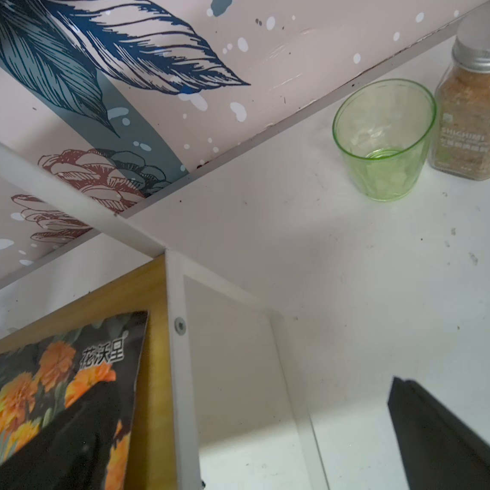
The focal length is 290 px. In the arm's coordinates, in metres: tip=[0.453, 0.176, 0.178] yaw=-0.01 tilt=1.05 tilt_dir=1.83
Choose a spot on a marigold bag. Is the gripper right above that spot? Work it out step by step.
Marigold bag: at (54, 377)
Spot straight below the gripper: (341, 404)
Gap right in the image ≈ -0.099 m
Gap up in the image ≈ 0.007 m
Image right, in the arm's axes = (cos(yaw), sin(yaw)) = (cos(-0.01), sin(-0.01)) = (1.000, -0.010)
Image up, in the arm's axes = (-sin(yaw), cos(yaw)) = (0.010, 1.000)
Move = gap right × image right + gap up × image up = -0.099 × (1.000, -0.010) + 0.007 × (0.010, 1.000) = (-0.099, 0.008) m
Target = tip + move = (0.453, 0.176) + (-0.099, 0.008) = (0.354, 0.184) m
Distance to move = √((-0.099)² + 0.008²) = 0.099 m
Lined up (within 0.02 m)? 0.099 ≥ 0.02, so no
